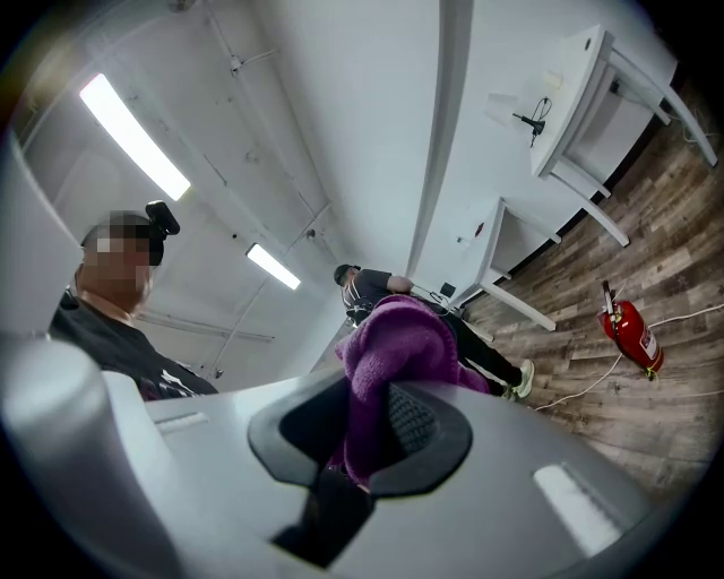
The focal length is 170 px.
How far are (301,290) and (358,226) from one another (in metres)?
1.887

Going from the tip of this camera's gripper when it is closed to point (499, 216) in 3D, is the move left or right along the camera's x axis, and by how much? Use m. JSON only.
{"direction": "right", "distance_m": 1.091}

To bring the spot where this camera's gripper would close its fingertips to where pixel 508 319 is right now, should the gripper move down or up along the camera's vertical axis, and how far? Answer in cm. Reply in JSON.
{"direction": "down", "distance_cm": 31.2}

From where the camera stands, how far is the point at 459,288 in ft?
4.278

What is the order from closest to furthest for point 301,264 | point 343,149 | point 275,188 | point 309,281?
point 343,149 < point 275,188 < point 301,264 < point 309,281

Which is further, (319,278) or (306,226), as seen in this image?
(319,278)

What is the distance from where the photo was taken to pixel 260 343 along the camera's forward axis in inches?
133.85

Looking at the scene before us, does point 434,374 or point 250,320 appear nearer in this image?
point 434,374

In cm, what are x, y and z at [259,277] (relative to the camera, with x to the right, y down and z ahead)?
(-182.8, -13.0, 266.2)

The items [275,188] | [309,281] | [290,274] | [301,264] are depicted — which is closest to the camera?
[275,188]

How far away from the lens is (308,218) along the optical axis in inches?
108.58

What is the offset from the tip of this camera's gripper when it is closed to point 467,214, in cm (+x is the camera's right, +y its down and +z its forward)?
(108.4, -81.1, 150.1)

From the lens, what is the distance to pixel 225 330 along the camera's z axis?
2.498 m

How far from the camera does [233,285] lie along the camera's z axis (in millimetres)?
2298

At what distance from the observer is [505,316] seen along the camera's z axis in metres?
1.610

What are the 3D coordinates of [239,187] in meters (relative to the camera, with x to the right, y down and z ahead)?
(-1.516, -1.169, 1.607)

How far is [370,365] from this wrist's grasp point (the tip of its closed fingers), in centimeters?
2.8

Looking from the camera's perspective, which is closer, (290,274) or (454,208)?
(454,208)

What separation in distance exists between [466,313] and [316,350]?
319.2 centimetres

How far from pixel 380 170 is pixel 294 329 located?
3603mm

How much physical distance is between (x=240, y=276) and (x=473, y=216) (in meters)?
3.243

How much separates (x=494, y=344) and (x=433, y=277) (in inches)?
73.22

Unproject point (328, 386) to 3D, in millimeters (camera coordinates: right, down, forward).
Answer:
(-18, 49, 75)

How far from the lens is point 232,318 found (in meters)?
2.530

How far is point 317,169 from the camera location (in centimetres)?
211.5

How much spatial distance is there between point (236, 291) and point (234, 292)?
0.135ft

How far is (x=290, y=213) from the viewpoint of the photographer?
2422mm
